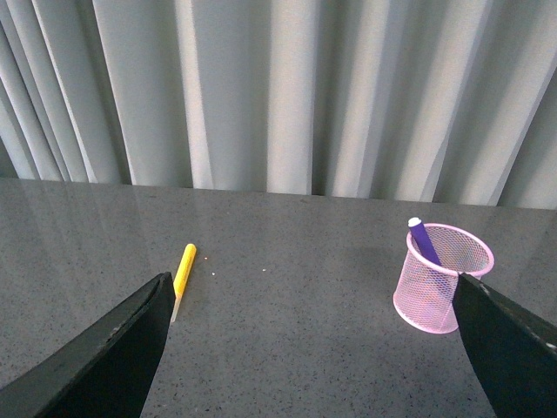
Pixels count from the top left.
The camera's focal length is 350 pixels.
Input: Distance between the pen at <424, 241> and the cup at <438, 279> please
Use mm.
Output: 46 mm
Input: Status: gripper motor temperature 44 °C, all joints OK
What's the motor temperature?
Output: 44 °C
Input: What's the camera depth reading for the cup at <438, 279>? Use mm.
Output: 357 mm
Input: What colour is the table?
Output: Dark grey
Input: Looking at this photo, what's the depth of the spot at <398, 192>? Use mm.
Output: 685 mm
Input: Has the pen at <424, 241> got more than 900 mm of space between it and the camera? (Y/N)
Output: N
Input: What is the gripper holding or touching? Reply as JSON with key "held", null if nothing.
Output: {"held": null}
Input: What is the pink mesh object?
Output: It is a pen holder.
